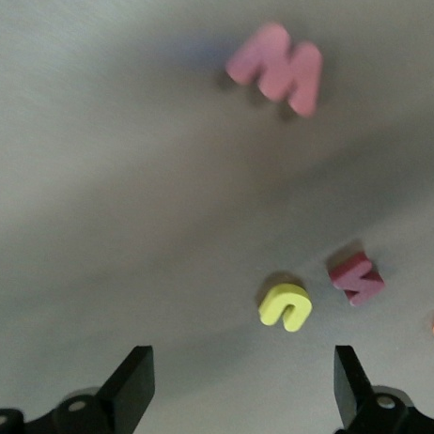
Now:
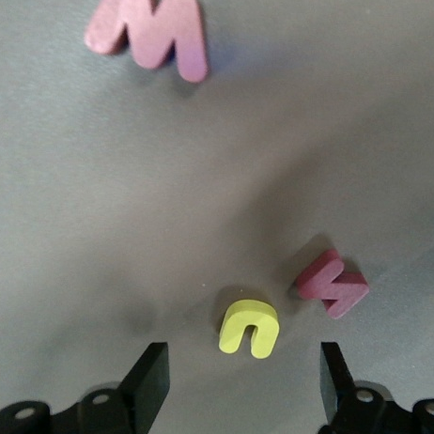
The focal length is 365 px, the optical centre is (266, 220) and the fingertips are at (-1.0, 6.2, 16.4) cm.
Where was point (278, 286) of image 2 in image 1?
[314, 276]
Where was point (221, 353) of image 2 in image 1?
[257, 324]
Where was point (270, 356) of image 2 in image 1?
[299, 330]
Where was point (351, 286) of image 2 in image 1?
[372, 283]
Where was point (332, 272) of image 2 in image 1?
[361, 270]
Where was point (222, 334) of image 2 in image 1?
[265, 310]
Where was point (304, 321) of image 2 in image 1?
[329, 306]
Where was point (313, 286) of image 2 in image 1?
[344, 279]
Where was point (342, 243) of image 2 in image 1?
[370, 248]
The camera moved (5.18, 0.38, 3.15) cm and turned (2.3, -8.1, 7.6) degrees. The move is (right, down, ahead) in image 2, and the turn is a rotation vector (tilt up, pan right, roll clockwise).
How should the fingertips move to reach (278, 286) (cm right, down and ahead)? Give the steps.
Match in image 1: (314, 276)
Lens distortion: small
Without the rotation = (314, 276) rotated by (-2.3, 8.1, -7.6) degrees = (377, 282)
Parallax in x = 377 - 278 = 99 px
Pixels from centre = 377 - 266 = 111 px
Depth = (focal length × move right - pixels from centre × move ahead) / parallax = (365 × 5.18 - 111 × 3.15) / 99 = (1890.7 - 349.65) / 99 = 1541.05 / 99 = 15.6 cm
Right of the camera = (x - centre x) × depth / focal length = (278 - 266) × 15.6 / 365 = 0.5 cm
Down from the camera = (y - centre y) × depth / focal length = (286 - 220) × 15.6 / 365 = 2.8 cm
Offset = (right, down, depth) - fingertips = (0.5, 2.8, 15.6) - (-1.0, 6.2, 16.4) = (1.5, -3.4, -0.8) cm
Would closing now pinch that exact spot? no
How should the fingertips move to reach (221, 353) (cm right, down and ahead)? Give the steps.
Match in image 1: (257, 324)
Lens distortion: small
Without the rotation = (257, 324) rotated by (-2.3, 8.1, -7.6) degrees = (324, 338)
Parallax in x = 324 - 221 = 103 px
Pixels from centre = 324 - 266 = 58 px
Depth = (focal length × move right - pixels from centre × move ahead) / parallax = (365 × 5.18 - 58 × 3.15) / 103 = (1890.7 - 182.7) / 103 = 1708 / 103 = 16.6 cm
Right of the camera = (x - centre x) × depth / focal length = (221 - 266) × 16.6 / 365 = -2.0 cm
Down from the camera = (y - centre y) × depth / focal length = (353 - 220) × 16.6 / 365 = 6.0 cm
Offset = (right, down, depth) - fingertips = (-2.0, 6.0, 16.6) - (-1.0, 6.2, 16.4) = (-1.0, -0.2, 0.2) cm
Would closing now pinch that exact spot? yes
